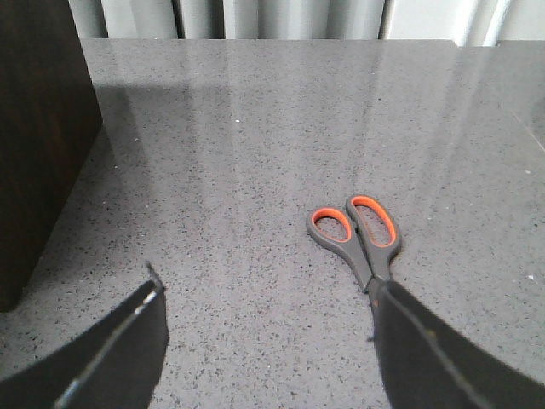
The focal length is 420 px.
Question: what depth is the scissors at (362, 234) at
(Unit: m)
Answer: 0.360m.

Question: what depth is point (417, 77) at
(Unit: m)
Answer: 0.593m.

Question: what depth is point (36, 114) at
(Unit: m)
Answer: 0.335m.

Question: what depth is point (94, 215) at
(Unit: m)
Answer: 0.382m.

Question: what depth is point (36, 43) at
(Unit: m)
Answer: 0.334m.

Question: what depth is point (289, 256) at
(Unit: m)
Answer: 0.351m.

